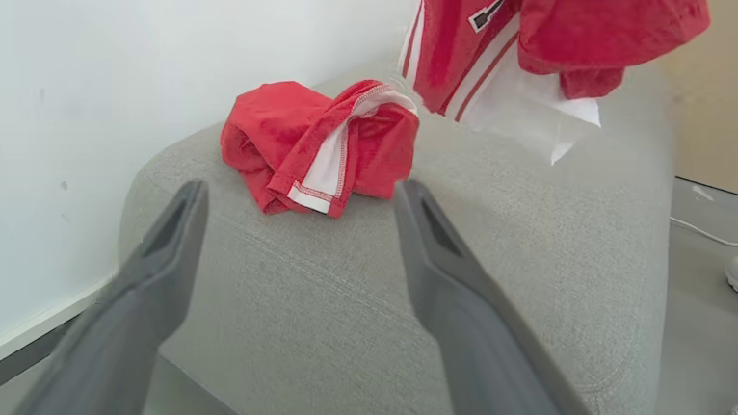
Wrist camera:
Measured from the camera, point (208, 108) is 0.720 m away.
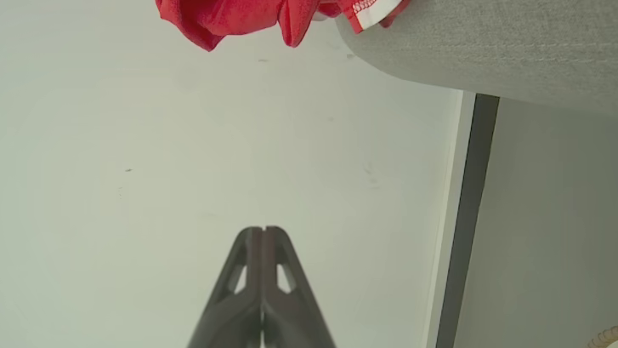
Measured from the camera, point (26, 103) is 0.555 m away.
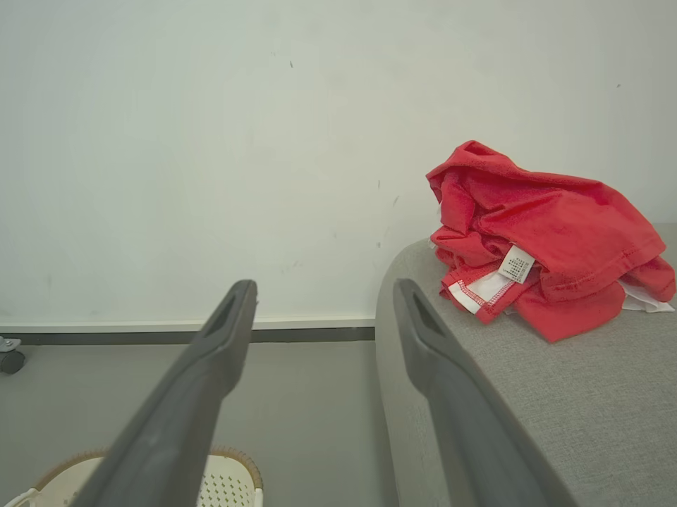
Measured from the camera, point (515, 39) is 0.550 m away.
